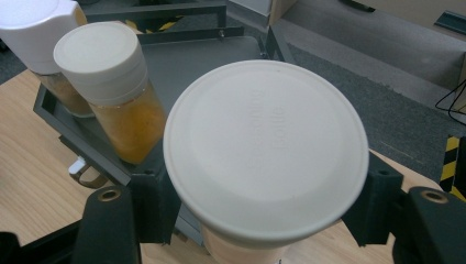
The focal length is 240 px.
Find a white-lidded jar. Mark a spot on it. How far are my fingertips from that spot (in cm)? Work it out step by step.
Where the fingertips would meet: at (251, 146), depth ≈ 11.2 cm
White-lidded jar: at (98, 52), depth ≈ 15.3 cm
Forward = object depth - fingertip depth = 15.3 - 11.2 = 4.1 cm
Right of the fingertips ≈ -9.5 cm
Down from the fingertips ≈ -5.8 cm
Distance = sqrt(forward^2 + right^2 + down^2) = sqrt(4.1^2 + (-9.5)^2 + (-5.8)^2) = 11.9 cm
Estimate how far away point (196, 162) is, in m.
0.065
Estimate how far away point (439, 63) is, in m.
1.440
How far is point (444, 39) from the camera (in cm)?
157.9
